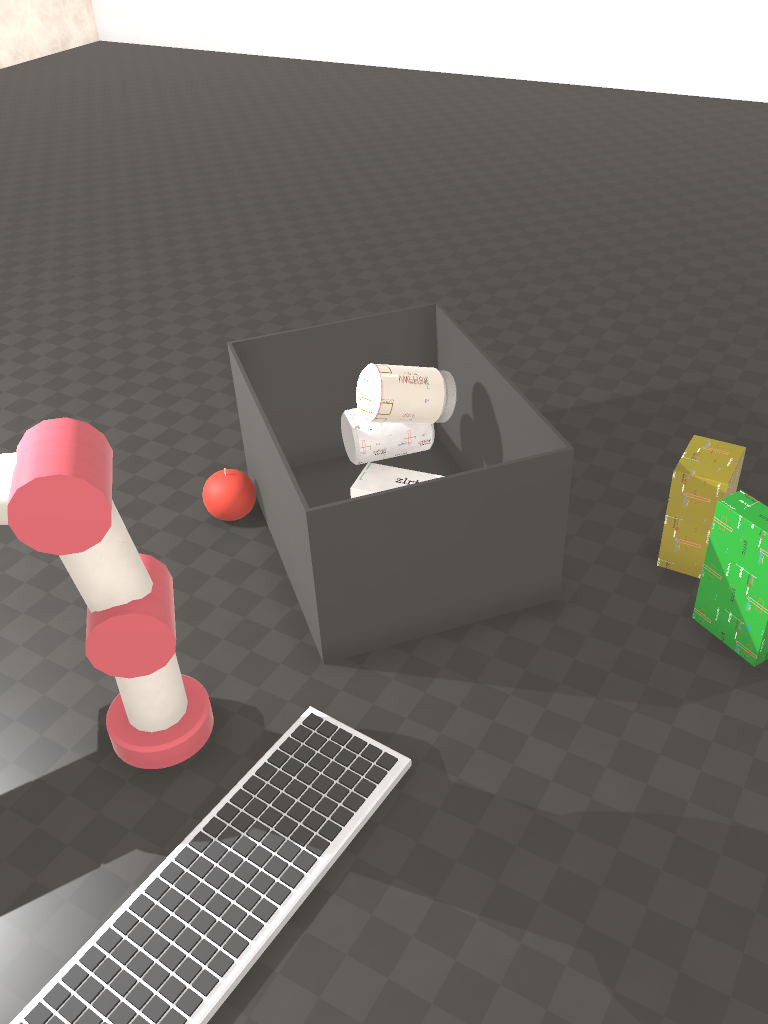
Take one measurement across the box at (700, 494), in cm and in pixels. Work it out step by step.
Actual size ≈ 16.8 cm
Edge pixels: (681, 572), (714, 440)
Apparent size = √((714 - 681)² + (572 - 440)²) = 136 px
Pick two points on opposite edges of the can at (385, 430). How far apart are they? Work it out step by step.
Actual size ≈ 9.7 cm
Edge pixels: (343, 439), (415, 424)
Apparent size = √((415 - 343)² + (439 - 424)²) = 74 px
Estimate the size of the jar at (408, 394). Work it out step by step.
Actual size ≈ 12.6 cm
Edge pixels: (356, 391), (456, 397)
Apparent size = √((456 - 356)² + (397 - 391)²) = 100 px
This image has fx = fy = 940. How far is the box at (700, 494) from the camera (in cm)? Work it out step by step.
Distance from the camera = focal length × actual size / apparent size = 940 × 16.8 / 136 = 116.1 cm
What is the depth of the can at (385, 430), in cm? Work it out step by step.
Distance from the camera = focal length × actual size / apparent size = 940 × 9.7 / 74 = 123.2 cm
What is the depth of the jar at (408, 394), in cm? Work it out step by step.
Distance from the camera = focal length × actual size / apparent size = 940 × 12.6 / 100 = 118.4 cm
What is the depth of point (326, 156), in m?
2.59
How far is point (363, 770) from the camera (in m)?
0.94
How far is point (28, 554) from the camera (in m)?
1.26
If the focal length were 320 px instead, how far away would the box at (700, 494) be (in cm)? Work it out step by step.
Distance from the camera = focal length × actual size / apparent size = 320 × 16.8 / 136 = 39.5 cm
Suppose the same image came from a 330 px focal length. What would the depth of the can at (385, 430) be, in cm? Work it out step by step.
Distance from the camera = focal length × actual size / apparent size = 330 × 9.7 / 74 = 43.3 cm
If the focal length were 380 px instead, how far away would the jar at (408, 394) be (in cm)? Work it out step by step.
Distance from the camera = focal length × actual size / apparent size = 380 × 12.6 / 100 = 47.9 cm
